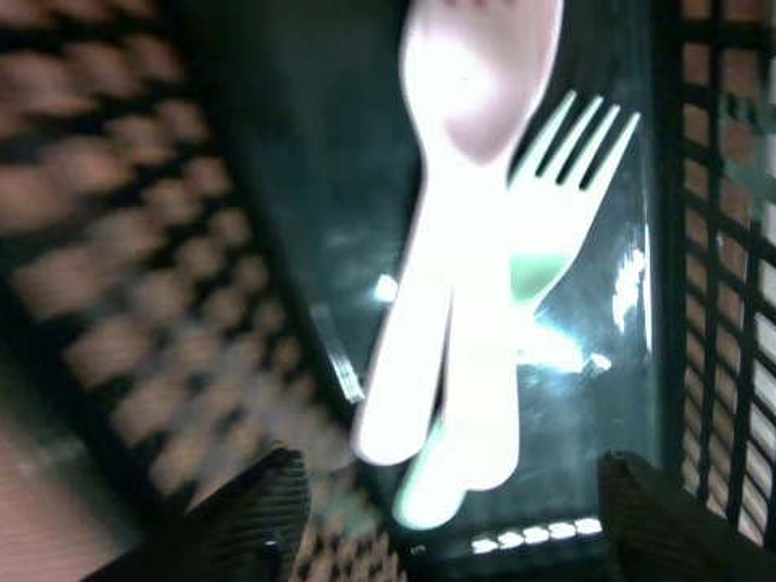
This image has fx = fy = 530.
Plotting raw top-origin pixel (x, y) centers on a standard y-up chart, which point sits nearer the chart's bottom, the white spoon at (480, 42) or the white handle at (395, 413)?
the white spoon
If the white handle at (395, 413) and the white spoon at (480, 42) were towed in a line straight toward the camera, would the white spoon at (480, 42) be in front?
yes
